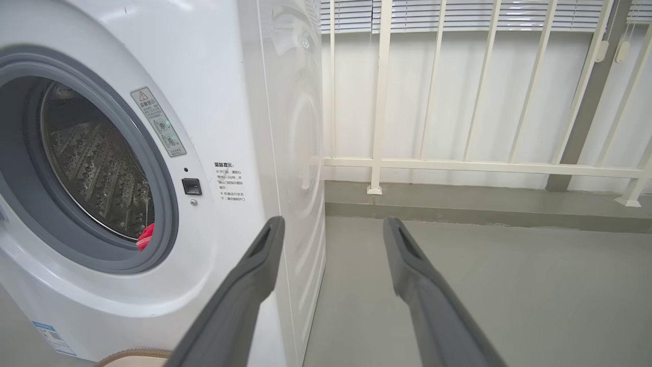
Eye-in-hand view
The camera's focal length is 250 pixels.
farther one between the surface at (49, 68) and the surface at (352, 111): surface at (352, 111)
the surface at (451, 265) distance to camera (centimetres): 89
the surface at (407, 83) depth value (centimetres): 118
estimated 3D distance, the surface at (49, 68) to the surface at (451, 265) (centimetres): 106
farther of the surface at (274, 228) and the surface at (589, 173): surface at (589, 173)
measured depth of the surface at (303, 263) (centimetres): 53
